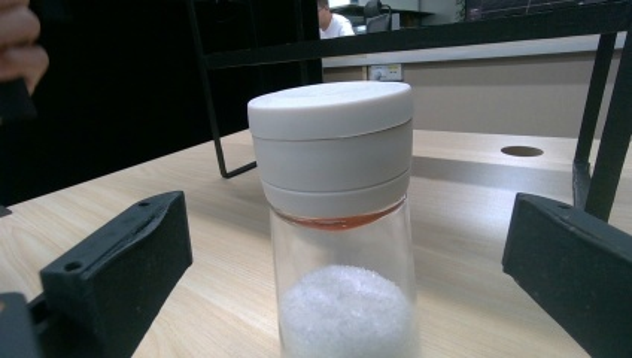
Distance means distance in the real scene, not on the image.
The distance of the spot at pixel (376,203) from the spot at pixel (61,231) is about 0.40 metres.
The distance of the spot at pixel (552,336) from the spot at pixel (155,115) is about 1.44 metres.
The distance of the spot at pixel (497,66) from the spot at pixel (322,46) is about 1.48 metres.
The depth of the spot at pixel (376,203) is 0.11 metres.
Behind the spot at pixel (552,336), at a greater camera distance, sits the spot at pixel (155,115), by 1.14 metres.
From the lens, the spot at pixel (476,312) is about 0.20 metres away.
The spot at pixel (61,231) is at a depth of 0.36 metres.
